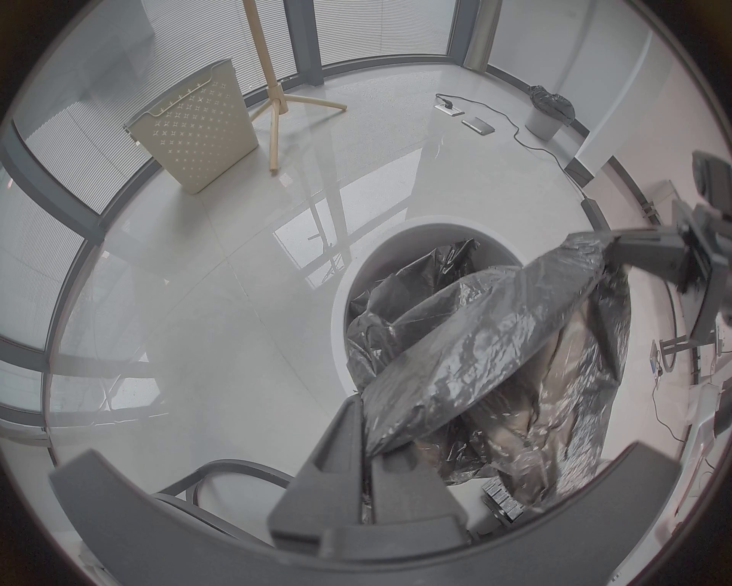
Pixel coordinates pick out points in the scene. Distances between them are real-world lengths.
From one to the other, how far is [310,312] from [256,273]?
17.0 centimetres

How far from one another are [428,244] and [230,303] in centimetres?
45.3

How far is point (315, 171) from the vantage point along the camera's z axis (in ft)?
1.747

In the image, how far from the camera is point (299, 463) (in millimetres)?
323

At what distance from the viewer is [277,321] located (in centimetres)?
40.8

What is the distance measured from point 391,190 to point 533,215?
0.482m

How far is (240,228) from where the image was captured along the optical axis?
1.564 feet

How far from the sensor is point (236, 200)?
507 mm

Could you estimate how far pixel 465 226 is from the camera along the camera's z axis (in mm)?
186

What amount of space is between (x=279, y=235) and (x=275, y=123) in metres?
0.420

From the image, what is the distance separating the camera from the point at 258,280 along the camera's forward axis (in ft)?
1.422

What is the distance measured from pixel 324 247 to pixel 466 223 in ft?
1.113

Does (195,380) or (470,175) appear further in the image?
(470,175)

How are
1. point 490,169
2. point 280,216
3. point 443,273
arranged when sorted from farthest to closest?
1. point 490,169
2. point 280,216
3. point 443,273

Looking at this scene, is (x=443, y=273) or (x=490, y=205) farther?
(x=490, y=205)

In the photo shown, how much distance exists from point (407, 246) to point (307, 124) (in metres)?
0.808

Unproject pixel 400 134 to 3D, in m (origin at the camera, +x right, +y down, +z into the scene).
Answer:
(0.129, -0.582, 0.594)

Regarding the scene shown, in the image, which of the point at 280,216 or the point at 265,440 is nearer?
the point at 265,440

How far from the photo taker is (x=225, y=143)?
0.474 metres

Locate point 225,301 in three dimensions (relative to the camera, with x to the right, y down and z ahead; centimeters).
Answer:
(-33.7, 1.9, 41.9)

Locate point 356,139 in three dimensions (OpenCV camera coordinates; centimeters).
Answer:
(-2.9, -53.9, 58.1)

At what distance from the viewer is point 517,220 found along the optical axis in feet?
1.614

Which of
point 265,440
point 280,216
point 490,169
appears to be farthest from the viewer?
point 490,169
